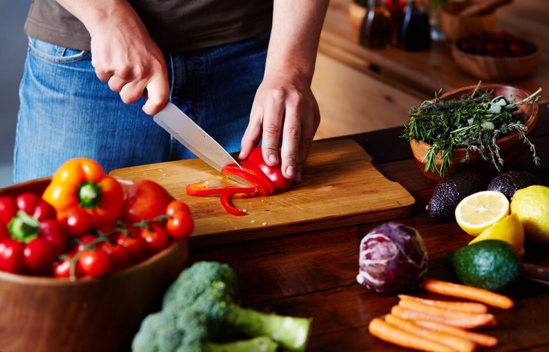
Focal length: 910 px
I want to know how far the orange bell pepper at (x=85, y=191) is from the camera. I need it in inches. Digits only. 37.4
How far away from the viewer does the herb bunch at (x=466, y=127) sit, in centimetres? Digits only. 120.6
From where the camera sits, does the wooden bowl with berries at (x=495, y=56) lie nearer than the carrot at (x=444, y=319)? No.
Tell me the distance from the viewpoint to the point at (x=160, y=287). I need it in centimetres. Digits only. 95.0
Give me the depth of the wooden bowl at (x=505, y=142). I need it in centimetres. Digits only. 120.6
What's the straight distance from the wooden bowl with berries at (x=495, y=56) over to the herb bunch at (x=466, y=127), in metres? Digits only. 0.829
